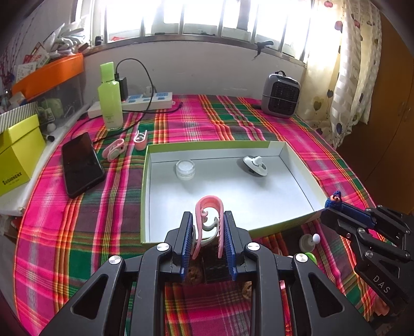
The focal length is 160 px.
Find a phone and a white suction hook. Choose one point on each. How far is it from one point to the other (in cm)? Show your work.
Phone: at (81, 162), depth ≈ 21.3 cm
White suction hook: at (255, 165), depth ≈ 22.9 cm
Gap in the image plane ≈ 29.0 cm
Depth gap = 22.9 − 21.3 = 1.6 cm
Distance = √(gap in the image plane² + depth gap²) = √(29.0² + 1.6²) = 29.0 cm
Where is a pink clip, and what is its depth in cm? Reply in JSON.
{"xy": [210, 200], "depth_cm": 12.2}
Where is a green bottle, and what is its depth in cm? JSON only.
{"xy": [110, 99], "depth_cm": 25.5}
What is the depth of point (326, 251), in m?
0.16
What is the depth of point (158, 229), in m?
0.17
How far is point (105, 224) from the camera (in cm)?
16.3
